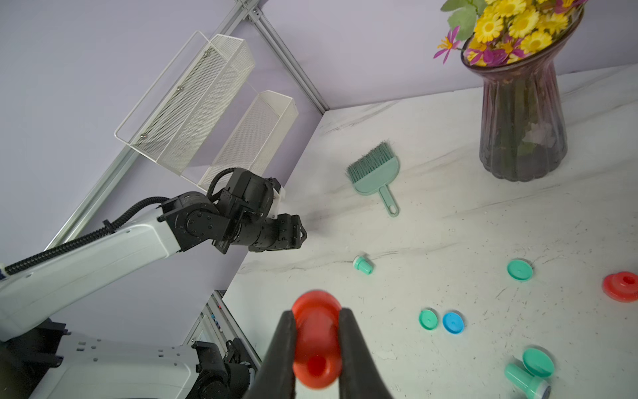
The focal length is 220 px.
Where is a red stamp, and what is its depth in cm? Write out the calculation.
Pixel: (315, 345)
Endpoints: (296, 340), (338, 340)
Span in the image = 338 - 296 = 42 px
Actual span ≈ 1.4 cm
Depth = focal length × actual span / span in the image = 220 × 1.4 / 42 = 7.3 cm
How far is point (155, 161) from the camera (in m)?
0.442
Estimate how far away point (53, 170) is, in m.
0.467
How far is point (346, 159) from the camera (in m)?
0.645
